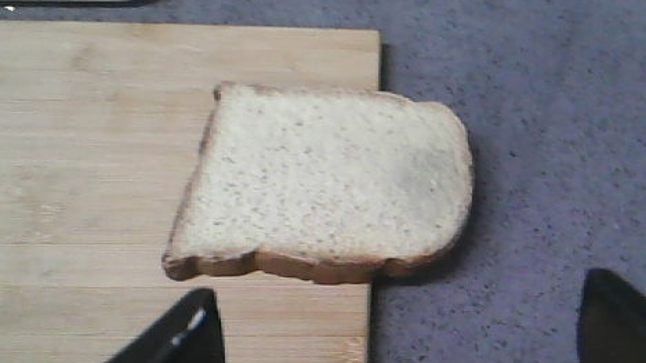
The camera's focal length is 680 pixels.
I need to center on the bread. Shift left or right?
(A) right (B) left
(B)
Is the gap between the fingertips and the wooden cutting board at (80,115) smaller than 28 in?
(A) Yes (B) No
(A)
how far forward must the claw go to be level with the bread
(A) 5.0 in (B) 7.9 in
(B)
